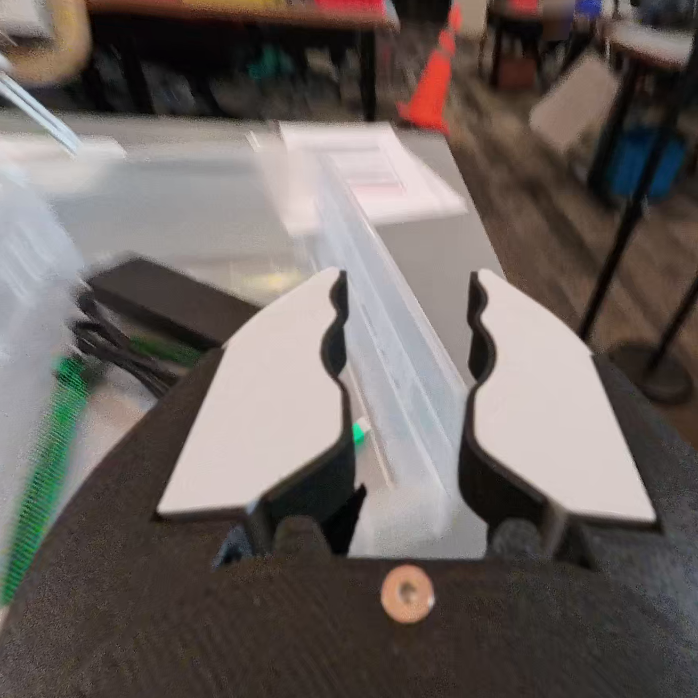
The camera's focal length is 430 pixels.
1. Work out whether the spot at pixel (164, 169) or the spot at pixel (398, 291) is the more distant one.
The spot at pixel (164, 169).
2. At what distance from the camera does the spot at pixel (538, 96) appear?
I'd estimate 3632 mm.
3. Work out how far the spot at pixel (629, 536) is from the spot at pixel (398, 291).
I'd say 166 mm.
4. Out of the spot at pixel (629, 536) and the spot at pixel (64, 131), which is closer in?
The spot at pixel (629, 536).
5. Estimate how far from the lens the spot at pixel (257, 412) is.
Roughly 84 mm.
6. The spot at pixel (140, 216) is how far from the camera?
It's roughly 470 mm from the lens.
7. How far is the spot at pixel (257, 412) located from the spot at pixel (538, 96)?
The distance is about 4707 mm.
